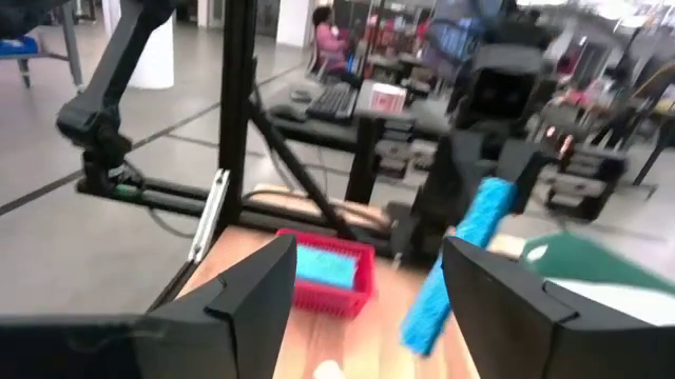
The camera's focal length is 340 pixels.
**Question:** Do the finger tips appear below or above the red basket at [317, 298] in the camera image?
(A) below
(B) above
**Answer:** B

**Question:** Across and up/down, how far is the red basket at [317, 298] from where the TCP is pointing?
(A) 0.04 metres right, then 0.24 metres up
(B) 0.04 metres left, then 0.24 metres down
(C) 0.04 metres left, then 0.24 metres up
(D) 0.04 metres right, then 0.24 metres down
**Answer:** B

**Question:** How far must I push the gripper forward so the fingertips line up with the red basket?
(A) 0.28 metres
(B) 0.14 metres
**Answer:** A

